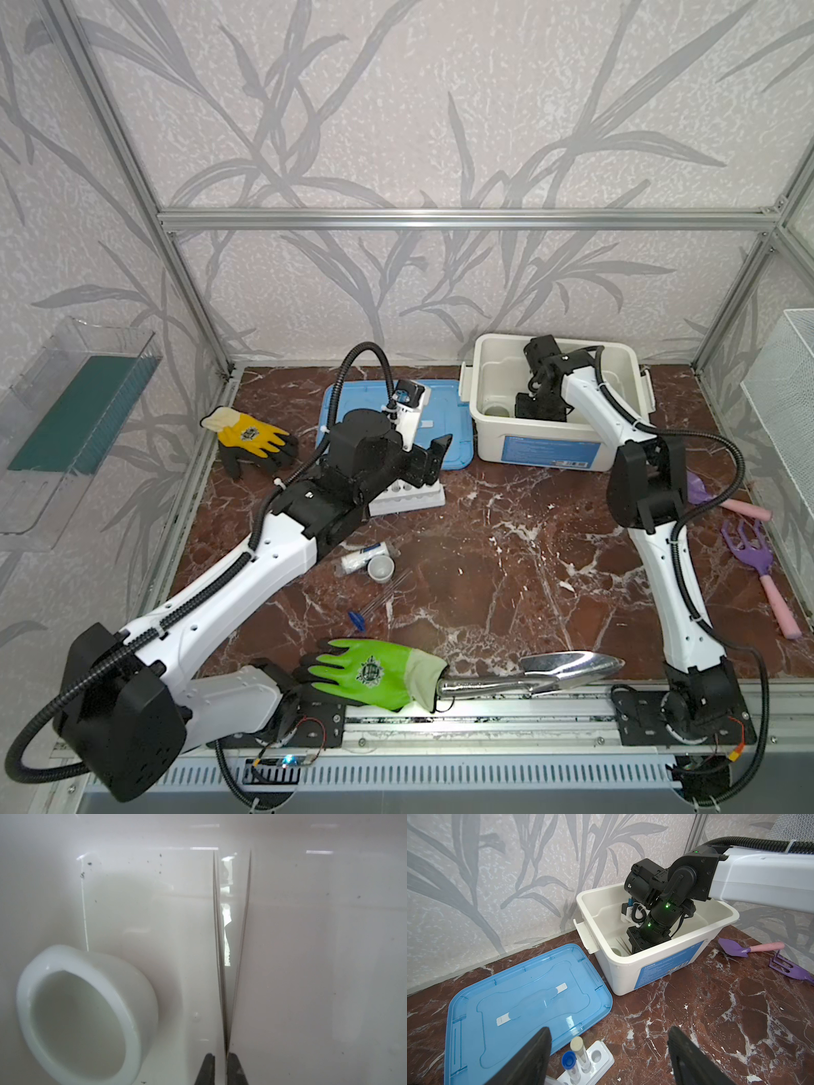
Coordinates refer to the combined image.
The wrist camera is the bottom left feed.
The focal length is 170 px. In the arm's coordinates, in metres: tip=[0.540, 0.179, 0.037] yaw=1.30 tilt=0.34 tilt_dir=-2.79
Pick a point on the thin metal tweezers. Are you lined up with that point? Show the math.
Thin metal tweezers: pixel (221, 956)
Where the gripper would land: (222, 1041)
Error right in the picture ≈ 0.000 m
Error up in the picture ≈ 0.052 m
Picture right, in the arm's axes = (cos(yaw), sin(yaw)) = (cos(1.30), sin(1.30)) = (0.267, 0.964)
Picture up, in the arm's axes = (-sin(yaw), cos(yaw)) = (-0.964, 0.267)
Move = error right * picture right + error up * picture up = 0.000 * (0.267, 0.964) + 0.052 * (-0.964, 0.267) = (-0.050, 0.014) m
New position = tip + move = (0.540, 0.179) + (-0.050, 0.014) = (0.490, 0.193) m
Length of the move = sqrt((-0.050)^2 + 0.014^2) = 0.052 m
Lined up (within 0.02 m)? 0.052 >= 0.02, so no
